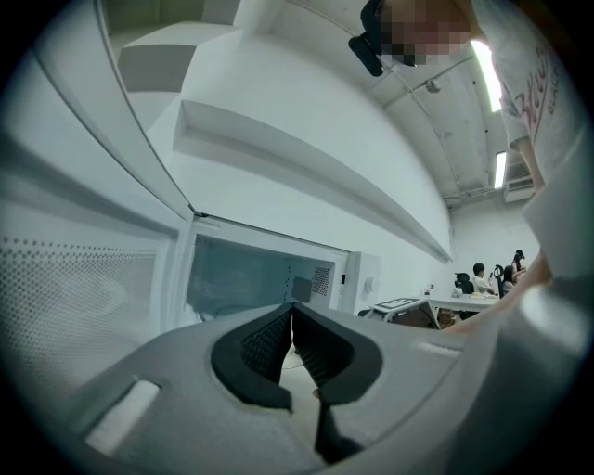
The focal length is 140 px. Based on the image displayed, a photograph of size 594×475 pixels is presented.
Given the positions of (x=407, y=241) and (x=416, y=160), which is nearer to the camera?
(x=407, y=241)

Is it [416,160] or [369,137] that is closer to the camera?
[369,137]

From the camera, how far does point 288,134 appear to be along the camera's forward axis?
0.52 meters

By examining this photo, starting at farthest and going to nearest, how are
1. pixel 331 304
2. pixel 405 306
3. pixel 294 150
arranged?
pixel 294 150 → pixel 331 304 → pixel 405 306

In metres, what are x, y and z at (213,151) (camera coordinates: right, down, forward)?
(-0.363, -0.377, 0.523)

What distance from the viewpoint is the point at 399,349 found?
0.137 feet

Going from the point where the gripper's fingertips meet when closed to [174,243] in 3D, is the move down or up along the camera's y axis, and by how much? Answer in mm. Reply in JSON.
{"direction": "up", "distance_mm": 44}

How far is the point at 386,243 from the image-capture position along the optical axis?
1.04m

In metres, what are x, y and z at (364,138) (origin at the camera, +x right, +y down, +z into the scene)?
(0.488, -0.680, 0.808)

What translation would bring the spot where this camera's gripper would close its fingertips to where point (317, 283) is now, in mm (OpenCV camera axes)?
(51, 70, 234)

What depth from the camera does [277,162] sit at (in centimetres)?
66.2

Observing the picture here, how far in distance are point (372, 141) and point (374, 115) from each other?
1.897 feet

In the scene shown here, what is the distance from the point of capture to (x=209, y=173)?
509mm

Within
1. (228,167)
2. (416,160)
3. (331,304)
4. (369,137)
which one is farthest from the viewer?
(416,160)

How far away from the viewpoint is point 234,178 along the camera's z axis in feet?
1.83

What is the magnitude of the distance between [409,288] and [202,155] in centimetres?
203.7

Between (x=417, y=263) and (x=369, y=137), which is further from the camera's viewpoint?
(x=417, y=263)

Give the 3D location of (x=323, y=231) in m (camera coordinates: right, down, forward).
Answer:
(0.154, -0.021, 0.740)

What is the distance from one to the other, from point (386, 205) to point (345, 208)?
0.41 meters

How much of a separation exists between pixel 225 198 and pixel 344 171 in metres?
0.61

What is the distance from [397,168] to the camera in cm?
101.6

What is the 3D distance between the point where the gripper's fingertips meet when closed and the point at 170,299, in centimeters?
17.2

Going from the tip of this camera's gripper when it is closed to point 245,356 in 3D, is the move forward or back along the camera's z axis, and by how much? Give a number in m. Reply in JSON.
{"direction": "back", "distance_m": 0.056}

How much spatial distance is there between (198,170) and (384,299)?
1.47m

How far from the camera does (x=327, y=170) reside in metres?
0.72

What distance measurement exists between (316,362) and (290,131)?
2.288ft

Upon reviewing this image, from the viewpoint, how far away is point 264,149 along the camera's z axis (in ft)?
2.06
